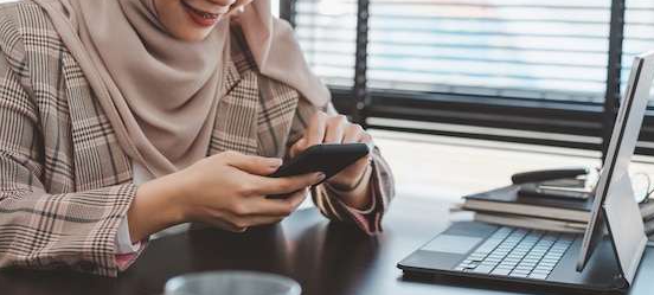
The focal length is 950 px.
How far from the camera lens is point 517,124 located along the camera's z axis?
231cm

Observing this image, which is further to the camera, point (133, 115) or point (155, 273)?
point (133, 115)

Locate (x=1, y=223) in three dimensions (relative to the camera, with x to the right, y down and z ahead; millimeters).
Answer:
(-430, 100, 1259)

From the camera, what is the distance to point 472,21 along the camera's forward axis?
2369 mm

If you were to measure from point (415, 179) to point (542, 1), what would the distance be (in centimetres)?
55

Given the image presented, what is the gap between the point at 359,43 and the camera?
8.21 feet

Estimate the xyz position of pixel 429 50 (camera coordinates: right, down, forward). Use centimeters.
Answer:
(26, -25, 244)

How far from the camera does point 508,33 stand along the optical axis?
233 centimetres

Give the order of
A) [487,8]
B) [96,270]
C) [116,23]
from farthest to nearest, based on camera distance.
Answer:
1. [487,8]
2. [116,23]
3. [96,270]

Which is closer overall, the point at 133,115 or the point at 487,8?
the point at 133,115

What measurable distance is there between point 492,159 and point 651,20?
52 centimetres

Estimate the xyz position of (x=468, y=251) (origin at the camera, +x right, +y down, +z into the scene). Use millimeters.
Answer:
(210, 155, 1413)

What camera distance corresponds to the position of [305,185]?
1.28 m

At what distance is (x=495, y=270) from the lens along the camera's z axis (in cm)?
128

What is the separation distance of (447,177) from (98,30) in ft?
3.88

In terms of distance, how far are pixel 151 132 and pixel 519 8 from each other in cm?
110

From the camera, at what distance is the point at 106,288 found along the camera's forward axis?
1.15 metres

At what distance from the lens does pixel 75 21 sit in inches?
60.4

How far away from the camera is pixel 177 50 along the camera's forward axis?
1.60 m

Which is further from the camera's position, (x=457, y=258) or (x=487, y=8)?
(x=487, y=8)

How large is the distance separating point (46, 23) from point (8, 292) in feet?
1.71

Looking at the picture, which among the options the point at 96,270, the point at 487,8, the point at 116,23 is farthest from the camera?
the point at 487,8

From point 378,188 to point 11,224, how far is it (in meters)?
0.64
